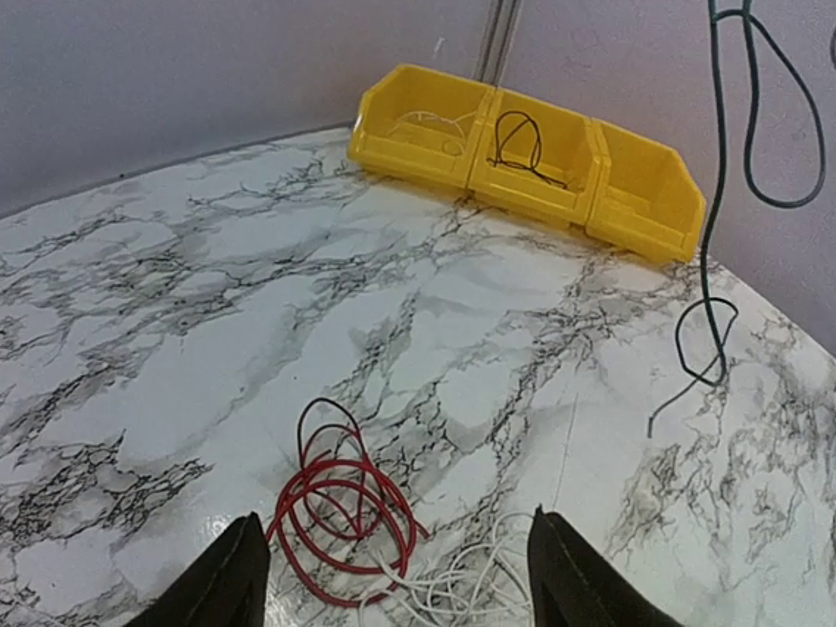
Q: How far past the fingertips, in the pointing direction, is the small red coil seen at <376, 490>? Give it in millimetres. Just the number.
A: 121
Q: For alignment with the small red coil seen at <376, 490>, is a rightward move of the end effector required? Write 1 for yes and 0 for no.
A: 0
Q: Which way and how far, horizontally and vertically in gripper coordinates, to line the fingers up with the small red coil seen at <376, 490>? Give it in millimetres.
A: left: 11 / down: 120
